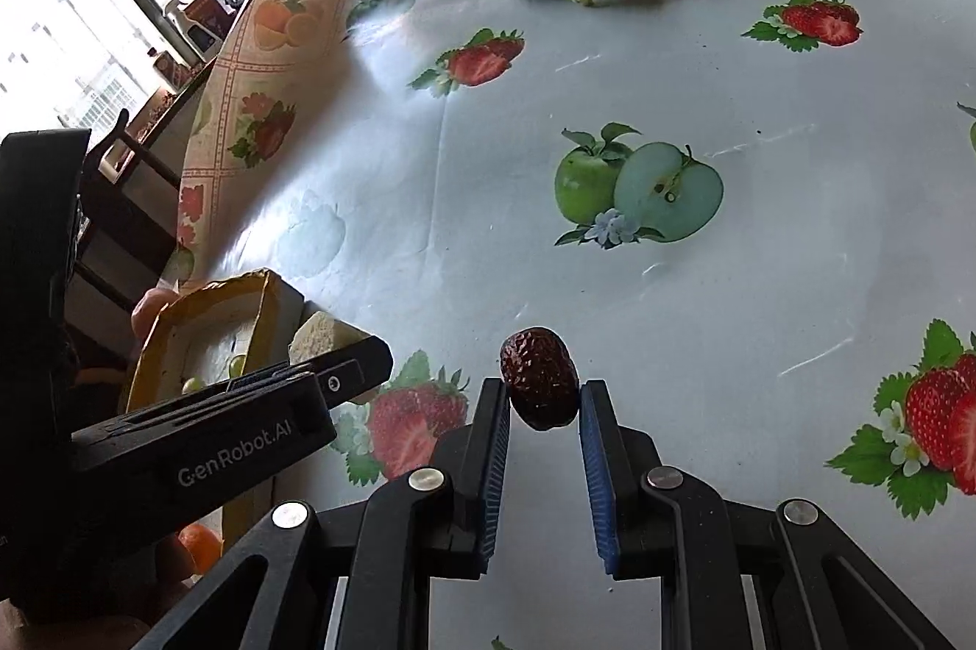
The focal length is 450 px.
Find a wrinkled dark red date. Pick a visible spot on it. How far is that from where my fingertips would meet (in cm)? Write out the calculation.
Where the fingertips would meet: pixel (543, 401), depth ≈ 12.9 cm
Wrinkled dark red date: pixel (539, 377), depth ≈ 12.6 cm
Ahead = object depth - fingertip depth = 12.6 - 12.9 = -0.3 cm
Right of the fingertips ≈ -0.1 cm
Down from the fingertips ≈ -0.8 cm
Straight-line distance = √(ahead² + right² + down²) = √((-0.3)² + (-0.1)² + (-0.8)²) = 0.9 cm
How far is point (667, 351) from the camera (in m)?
0.187
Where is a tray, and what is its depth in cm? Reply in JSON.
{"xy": [198, 312], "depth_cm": 31.4}
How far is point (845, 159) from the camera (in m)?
0.191
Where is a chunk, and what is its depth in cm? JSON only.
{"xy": [316, 335], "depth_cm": 16.0}
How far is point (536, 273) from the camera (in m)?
0.234
